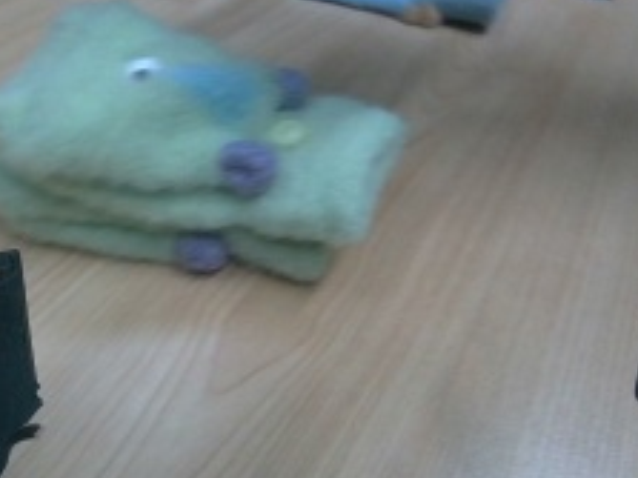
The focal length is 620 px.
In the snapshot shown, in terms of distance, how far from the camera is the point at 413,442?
0.15 m

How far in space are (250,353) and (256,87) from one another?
0.08 meters

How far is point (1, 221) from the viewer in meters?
0.19

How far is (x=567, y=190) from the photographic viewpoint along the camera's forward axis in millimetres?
239

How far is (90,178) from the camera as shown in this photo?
0.16 meters

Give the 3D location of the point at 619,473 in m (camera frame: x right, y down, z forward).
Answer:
(0.074, 0.058, 0.157)

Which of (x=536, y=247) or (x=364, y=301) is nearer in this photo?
(x=364, y=301)

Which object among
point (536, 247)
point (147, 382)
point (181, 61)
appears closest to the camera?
point (147, 382)

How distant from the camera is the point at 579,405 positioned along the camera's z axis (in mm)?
170

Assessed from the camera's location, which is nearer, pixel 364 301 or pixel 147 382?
pixel 147 382

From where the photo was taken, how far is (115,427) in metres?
0.14

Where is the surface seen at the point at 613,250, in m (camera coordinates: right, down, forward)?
(0.100, 0.004, 0.218)

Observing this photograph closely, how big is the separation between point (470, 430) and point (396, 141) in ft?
0.28

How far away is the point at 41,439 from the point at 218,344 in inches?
1.96

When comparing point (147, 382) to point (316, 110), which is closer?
point (147, 382)

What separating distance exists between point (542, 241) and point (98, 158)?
0.15 metres

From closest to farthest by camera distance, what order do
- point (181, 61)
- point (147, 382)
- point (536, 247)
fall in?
point (147, 382) < point (181, 61) < point (536, 247)

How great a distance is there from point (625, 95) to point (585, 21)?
77 millimetres

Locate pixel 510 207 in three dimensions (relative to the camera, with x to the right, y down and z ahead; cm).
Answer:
(6.8, -1.1, 22.7)

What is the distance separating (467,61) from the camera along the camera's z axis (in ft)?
0.99

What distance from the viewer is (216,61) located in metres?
0.18

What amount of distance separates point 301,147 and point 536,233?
0.302 feet

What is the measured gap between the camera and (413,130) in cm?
25.4
